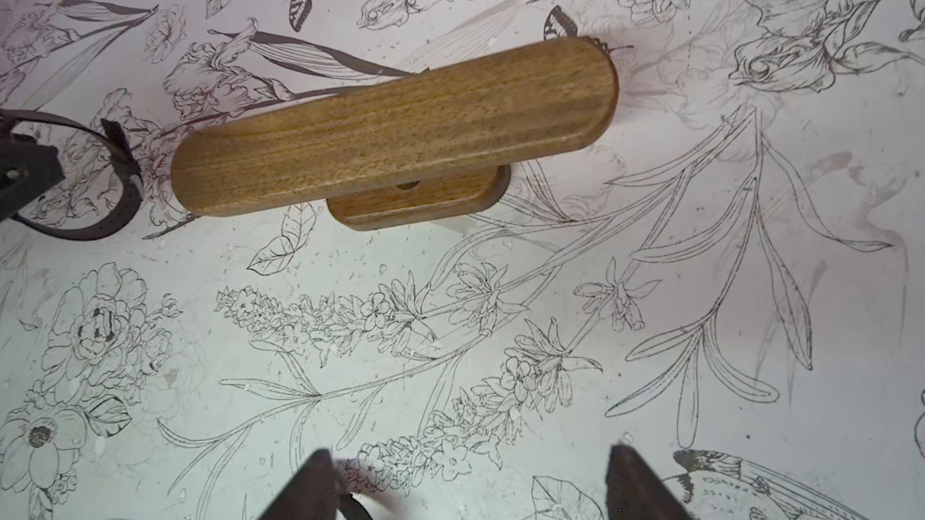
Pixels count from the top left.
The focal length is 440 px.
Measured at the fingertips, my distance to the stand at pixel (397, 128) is 168 mm.
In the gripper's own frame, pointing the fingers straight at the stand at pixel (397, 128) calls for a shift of 39 mm left and 26 mm up.
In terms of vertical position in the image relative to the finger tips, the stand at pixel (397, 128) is further up.
